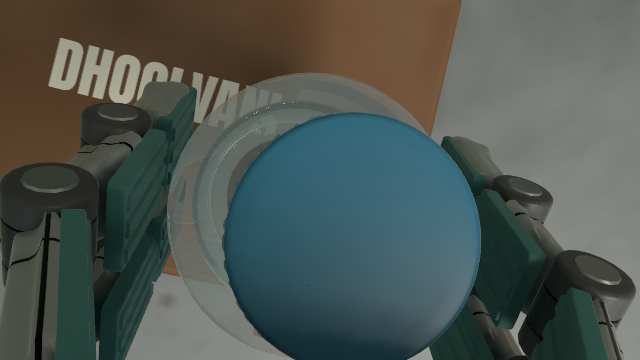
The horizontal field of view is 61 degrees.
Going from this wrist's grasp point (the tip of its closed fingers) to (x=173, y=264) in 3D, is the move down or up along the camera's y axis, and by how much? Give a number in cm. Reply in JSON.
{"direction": "down", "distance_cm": 3.1}

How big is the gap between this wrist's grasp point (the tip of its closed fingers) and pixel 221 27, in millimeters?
143

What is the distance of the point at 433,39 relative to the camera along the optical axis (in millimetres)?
271

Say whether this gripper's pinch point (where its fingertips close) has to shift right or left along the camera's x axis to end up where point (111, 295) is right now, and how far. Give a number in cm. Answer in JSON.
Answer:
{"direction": "left", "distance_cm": 3.9}

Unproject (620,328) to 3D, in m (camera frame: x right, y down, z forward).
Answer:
(0.209, 0.103, 0.376)

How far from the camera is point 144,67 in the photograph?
254 mm

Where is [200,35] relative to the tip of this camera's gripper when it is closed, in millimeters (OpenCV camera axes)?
(-54, -78, 108)

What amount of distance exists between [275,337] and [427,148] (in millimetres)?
35

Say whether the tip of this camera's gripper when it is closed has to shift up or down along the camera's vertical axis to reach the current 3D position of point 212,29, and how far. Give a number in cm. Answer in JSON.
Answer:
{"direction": "up", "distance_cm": 8.1}

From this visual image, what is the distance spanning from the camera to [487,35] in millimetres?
363

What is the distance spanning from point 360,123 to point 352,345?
3.2 centimetres

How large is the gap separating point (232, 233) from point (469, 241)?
34 millimetres

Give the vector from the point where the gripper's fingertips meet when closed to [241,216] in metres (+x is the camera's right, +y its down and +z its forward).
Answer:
(-0.008, -0.004, -0.073)

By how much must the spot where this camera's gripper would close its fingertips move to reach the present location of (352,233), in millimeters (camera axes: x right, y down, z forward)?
(8, -1, -72)

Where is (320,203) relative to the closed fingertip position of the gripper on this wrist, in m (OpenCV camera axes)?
(0.003, -0.006, -0.072)

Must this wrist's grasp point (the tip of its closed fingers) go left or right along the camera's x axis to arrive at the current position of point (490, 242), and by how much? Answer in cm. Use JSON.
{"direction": "right", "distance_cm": 4.1}

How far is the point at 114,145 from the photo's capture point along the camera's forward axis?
0.108 metres

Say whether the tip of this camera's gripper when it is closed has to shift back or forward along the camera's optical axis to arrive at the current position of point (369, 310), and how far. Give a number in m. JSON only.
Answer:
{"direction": "back", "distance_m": 0.071}

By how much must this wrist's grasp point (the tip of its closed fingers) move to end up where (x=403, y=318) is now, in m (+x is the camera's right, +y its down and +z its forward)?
(0.015, 0.011, -0.071)

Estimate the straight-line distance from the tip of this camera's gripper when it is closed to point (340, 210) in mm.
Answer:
72
